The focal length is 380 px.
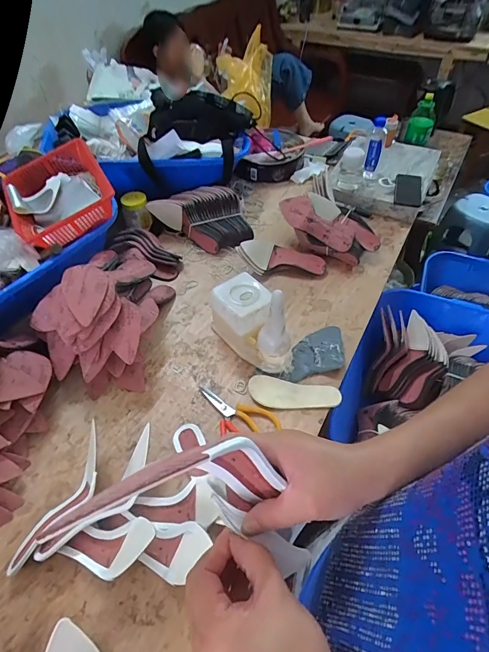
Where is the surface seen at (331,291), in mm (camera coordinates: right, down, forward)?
(222, -87, 968)

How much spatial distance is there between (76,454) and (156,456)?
5.94 inches

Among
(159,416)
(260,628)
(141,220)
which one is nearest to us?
(260,628)

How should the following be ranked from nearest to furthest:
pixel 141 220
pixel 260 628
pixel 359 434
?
pixel 260 628, pixel 359 434, pixel 141 220

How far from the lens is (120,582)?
0.573 m

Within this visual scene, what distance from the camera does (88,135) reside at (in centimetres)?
130.1

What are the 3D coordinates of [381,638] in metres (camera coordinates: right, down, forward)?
(0.082, 0.187, 0.227)

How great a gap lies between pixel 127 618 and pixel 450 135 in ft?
7.894

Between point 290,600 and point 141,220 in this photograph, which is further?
point 141,220

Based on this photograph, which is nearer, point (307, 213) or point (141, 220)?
point (307, 213)

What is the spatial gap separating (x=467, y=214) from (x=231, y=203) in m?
1.475

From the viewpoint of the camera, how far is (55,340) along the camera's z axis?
2.485 feet

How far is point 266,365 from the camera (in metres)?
0.804

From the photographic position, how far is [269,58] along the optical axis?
1389 mm

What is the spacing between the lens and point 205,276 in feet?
3.354

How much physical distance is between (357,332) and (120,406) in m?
0.550

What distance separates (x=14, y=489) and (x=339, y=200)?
108.4 cm

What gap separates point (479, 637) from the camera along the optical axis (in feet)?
0.555

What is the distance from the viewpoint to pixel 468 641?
0.173m

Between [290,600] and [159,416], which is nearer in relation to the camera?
[290,600]

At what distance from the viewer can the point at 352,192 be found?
1.177 meters

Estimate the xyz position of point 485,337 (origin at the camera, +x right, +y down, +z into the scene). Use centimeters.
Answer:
(66.4, 3.3, 104.2)

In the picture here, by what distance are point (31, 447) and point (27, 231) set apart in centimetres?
47.2
